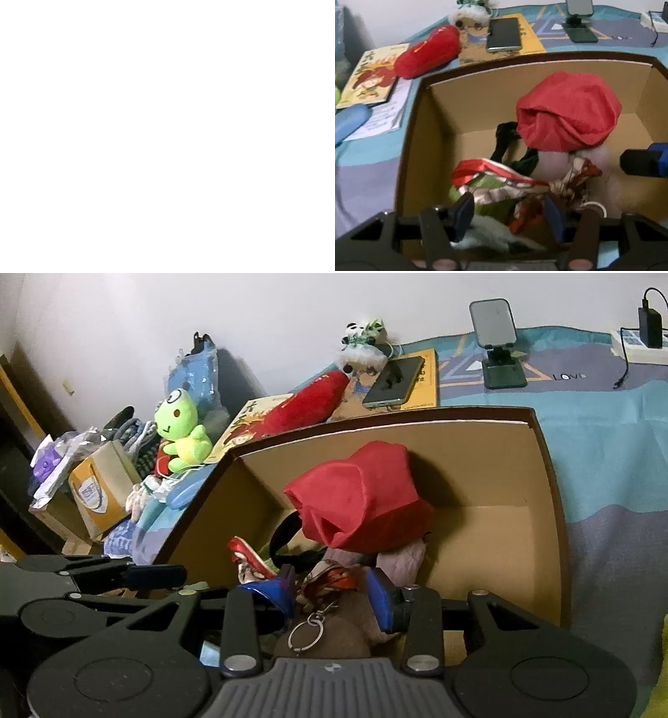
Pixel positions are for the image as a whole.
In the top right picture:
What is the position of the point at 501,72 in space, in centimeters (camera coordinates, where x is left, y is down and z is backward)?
(0.1, -7.3, -26.7)

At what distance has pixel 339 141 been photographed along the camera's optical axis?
0.358m

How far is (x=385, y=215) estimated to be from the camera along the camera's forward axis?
0.285ft

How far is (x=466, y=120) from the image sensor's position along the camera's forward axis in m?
0.309

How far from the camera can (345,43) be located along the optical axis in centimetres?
55.1

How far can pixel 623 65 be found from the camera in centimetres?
26.4

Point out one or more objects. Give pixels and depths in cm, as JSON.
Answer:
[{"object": "picture book", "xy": [373, 80], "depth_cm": 44.1}]

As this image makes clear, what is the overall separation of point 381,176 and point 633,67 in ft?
1.276

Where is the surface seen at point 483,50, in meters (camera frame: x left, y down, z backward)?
(0.038, -0.175, -0.457)

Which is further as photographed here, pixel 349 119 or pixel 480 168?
pixel 349 119

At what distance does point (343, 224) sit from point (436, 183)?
182 mm

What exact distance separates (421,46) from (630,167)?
433mm

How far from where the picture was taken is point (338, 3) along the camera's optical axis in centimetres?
44.7

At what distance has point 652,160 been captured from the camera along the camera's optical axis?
122 mm

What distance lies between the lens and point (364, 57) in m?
0.496

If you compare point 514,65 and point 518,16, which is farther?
point 518,16

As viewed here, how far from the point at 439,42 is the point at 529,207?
1.248 feet

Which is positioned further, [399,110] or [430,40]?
[430,40]
